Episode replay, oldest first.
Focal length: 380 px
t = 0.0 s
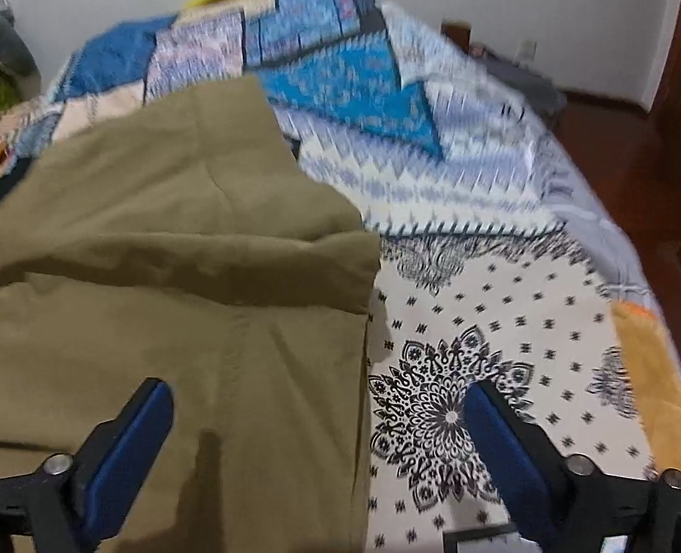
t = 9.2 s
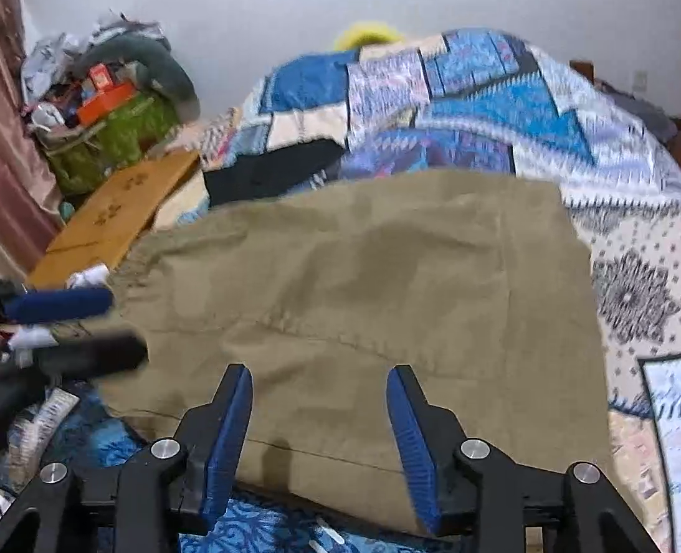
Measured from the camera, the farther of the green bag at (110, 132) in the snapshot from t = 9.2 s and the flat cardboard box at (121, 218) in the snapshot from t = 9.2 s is the green bag.
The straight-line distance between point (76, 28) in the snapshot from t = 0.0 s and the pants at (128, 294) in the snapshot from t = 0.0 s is 162.7 cm.
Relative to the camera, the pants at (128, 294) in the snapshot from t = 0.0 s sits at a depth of 16.9 cm.
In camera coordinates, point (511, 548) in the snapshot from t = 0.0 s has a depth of 14.4 cm.
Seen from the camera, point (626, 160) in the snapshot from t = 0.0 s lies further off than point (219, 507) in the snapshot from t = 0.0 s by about 114.0 cm.
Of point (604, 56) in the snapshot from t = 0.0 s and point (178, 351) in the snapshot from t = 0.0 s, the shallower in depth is point (178, 351) in the snapshot from t = 0.0 s.
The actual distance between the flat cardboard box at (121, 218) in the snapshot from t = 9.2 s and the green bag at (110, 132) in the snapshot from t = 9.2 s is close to 93.5 cm.
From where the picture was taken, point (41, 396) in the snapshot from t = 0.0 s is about 12.7 cm away.
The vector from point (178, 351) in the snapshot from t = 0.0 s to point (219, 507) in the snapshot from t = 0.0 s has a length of 7.0 cm.
